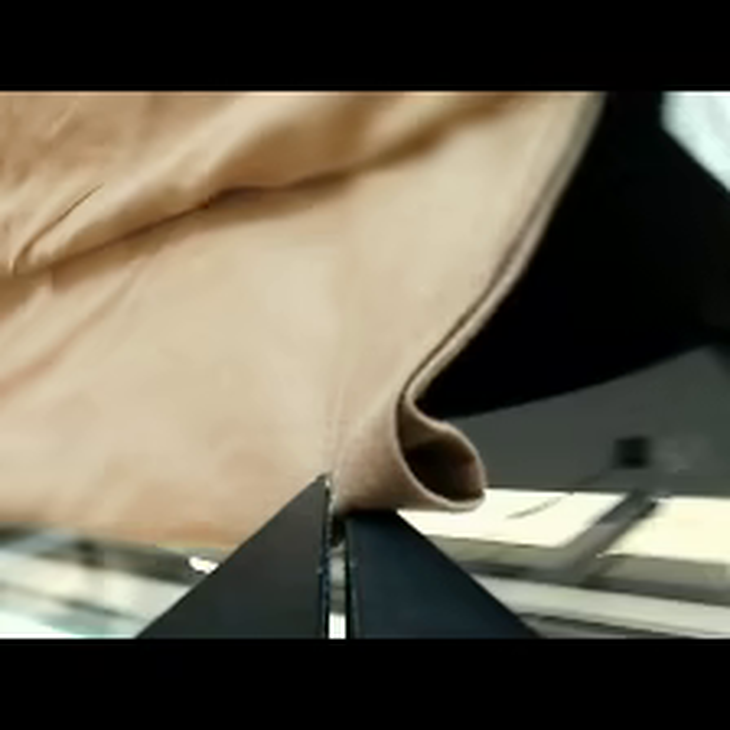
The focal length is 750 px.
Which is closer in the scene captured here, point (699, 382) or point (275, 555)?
point (275, 555)

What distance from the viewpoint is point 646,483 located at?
23.6cm

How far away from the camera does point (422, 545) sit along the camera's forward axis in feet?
0.419

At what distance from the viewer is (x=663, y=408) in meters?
0.227

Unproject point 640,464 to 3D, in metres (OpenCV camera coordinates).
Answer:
(0.102, 0.019, 0.235)

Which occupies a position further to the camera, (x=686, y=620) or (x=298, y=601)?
(x=686, y=620)

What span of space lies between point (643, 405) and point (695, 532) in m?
0.042

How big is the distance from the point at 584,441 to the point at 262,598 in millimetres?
166

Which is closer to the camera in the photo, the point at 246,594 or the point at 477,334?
the point at 246,594

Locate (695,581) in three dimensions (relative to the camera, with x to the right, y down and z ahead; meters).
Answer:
(0.118, 0.055, 0.233)

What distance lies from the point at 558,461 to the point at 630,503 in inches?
1.01

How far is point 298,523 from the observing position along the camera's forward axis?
13.7cm

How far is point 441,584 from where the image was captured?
0.113 meters

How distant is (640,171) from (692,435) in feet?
0.260

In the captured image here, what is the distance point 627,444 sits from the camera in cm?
23.6

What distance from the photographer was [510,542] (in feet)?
0.895

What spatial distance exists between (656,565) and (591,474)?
0.114 feet

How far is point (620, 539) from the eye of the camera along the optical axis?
24.6cm

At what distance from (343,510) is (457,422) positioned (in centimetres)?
13.5

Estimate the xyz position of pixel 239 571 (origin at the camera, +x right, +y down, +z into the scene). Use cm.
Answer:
(-1.2, 2.6, 11.7)

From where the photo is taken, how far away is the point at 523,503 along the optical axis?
0.866 ft
